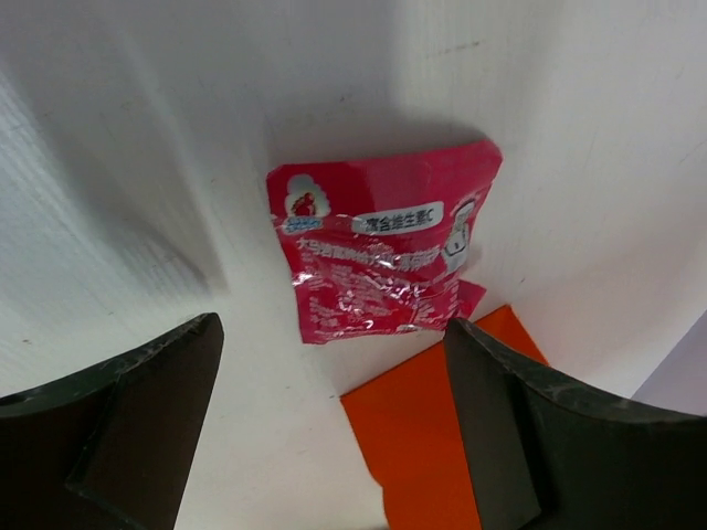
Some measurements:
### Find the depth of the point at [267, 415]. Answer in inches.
9.7

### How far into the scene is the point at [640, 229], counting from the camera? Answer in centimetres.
23.4

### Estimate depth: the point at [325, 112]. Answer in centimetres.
12.3

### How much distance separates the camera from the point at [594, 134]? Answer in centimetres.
16.8

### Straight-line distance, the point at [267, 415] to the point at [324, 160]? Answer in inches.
6.6

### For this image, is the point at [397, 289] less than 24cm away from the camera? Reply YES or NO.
YES

